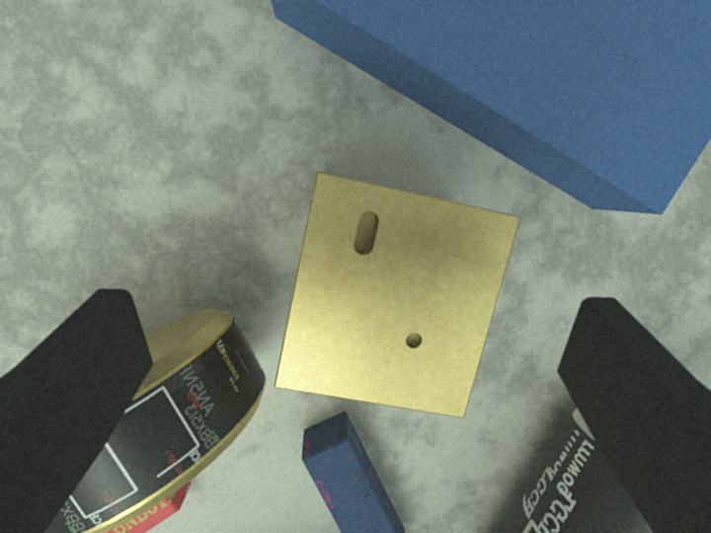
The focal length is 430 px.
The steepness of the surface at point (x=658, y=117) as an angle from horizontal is 0°.
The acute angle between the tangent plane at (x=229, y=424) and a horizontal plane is 58°.
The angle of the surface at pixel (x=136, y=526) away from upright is 90°.
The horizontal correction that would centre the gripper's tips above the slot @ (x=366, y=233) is 0.8 inches.
